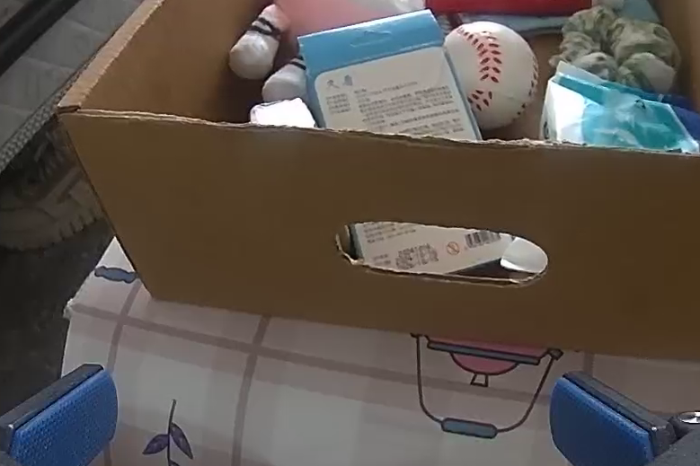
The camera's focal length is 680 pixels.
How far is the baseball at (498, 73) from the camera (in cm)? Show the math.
Physical span ≈ 5.4 cm
Edges: (475, 22), (519, 118)
Span in pixels = √((519 − 475)² + (118 − 22)²) = 106 px
Distance from the camera = focal length × physical span / span in pixels = 680 × 5.4 / 106 = 34.6 cm
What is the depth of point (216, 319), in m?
0.296
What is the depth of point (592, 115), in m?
0.280
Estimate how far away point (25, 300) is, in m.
0.813
